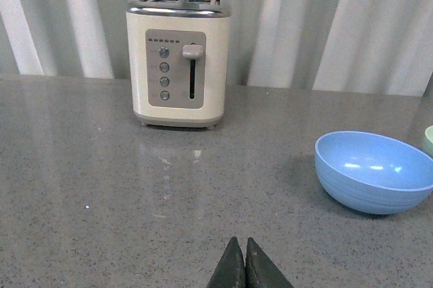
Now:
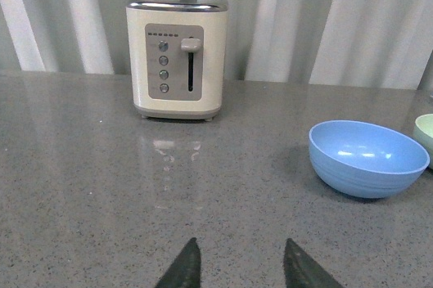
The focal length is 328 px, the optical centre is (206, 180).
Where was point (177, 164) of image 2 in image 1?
[177, 176]
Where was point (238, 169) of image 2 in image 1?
[241, 181]
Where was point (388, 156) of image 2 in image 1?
[397, 170]
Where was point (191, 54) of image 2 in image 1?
[192, 61]
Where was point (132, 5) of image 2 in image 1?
[132, 10]
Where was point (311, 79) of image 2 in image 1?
[315, 85]
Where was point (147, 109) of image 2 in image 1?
[147, 116]
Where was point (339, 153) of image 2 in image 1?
[345, 165]
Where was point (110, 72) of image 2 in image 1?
[110, 76]
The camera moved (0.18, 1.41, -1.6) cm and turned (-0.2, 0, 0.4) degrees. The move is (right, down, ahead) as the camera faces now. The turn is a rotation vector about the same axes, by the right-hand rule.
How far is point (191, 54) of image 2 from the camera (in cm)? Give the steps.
In image 1: (192, 61)
Lens distortion: small
Without the rotation = (192, 61) rotated by (0.2, 0, -0.4) degrees = (191, 60)
Parallax in y = 60 − 54 = 6 px, too small to triangulate
Depth by eye ≈ 47.9 cm
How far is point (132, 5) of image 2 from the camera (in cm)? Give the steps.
In image 1: (132, 10)
Lens distortion: small
Without the rotation = (132, 10) rotated by (0.2, 0, -0.4) degrees = (131, 9)
Parallax in y = 9 − 5 = 4 px, too small to triangulate
Depth by eye ≈ 45.7 cm
